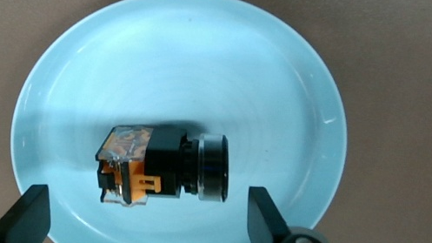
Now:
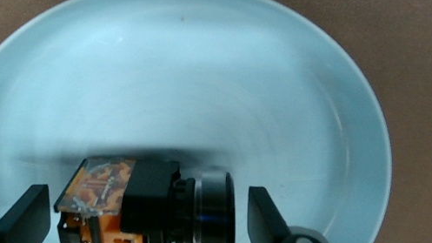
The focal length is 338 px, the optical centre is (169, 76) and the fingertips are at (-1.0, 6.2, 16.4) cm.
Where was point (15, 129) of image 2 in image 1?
[62, 102]
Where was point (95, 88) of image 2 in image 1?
[123, 71]
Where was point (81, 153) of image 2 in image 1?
[110, 123]
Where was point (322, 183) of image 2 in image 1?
[297, 149]
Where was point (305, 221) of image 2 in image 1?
[284, 180]
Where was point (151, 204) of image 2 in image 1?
[166, 155]
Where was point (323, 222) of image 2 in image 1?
[298, 181]
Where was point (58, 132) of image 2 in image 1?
[94, 105]
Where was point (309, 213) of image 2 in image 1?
[287, 173]
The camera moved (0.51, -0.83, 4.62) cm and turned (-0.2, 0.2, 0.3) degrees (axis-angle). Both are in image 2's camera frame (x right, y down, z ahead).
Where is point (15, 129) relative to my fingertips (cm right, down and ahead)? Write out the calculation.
Match in image 1: (62, 102)
Lens distortion: small
Without the rotation = (62, 102) rotated by (0.2, -0.2, -0.3) degrees = (61, 101)
Disparity in x = 61 − 15 = 46 px
Pixels from centre = 61 − 169 = -108 px
Depth = (focal length × move right − pixels from centre × move ahead) ÷ disparity = (338 × 0.51 − (-108) × 4.62) ÷ 46 = (172.38 − (-498.96)) ÷ 46 = 671.34 ÷ 46 = 14.6 cm
Right of the camera = (x − centre x) × depth ÷ focal length = (15 − 169) × 14.6 ÷ 338 = -6.7 cm
Down from the camera = (y − centre y) × depth ÷ focal length = (129 − 76) × 14.6 ÷ 338 = 2.3 cm
Offset = (right, down, depth) − fingertips = (-6.7, 2.3, 14.6) − (-1.0, 6.2, 16.4) = (-5.7, -3.9, -1.8) cm
Between the fingers? no
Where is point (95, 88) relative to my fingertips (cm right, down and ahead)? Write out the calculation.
Match in image 1: (123, 71)
Lens distortion: small
Without the rotation = (123, 71) rotated by (0.2, -0.2, -0.3) degrees = (122, 70)
Disparity in x = 122 − 95 = 27 px
Pixels from centre = 122 − 169 = -47 px
Depth = (focal length × move right − pixels from centre × move ahead) ÷ disparity = (338 × 0.51 − (-47) × 4.62) ÷ 27 = (172.38 − (-217.14)) ÷ 27 = 389.52 ÷ 27 = 14.4 cm
Right of the camera = (x − centre x) × depth ÷ focal length = (95 − 169) × 14.4 ÷ 338 = -3.2 cm
Down from the camera = (y − centre y) × depth ÷ focal length = (88 − 76) × 14.4 ÷ 338 = 0.5 cm
Offset = (right, down, depth) − fingertips = (-3.2, 0.5, 14.4) − (-1.0, 6.2, 16.4) = (-2.2, -5.7, -2.0) cm
Between the fingers? no
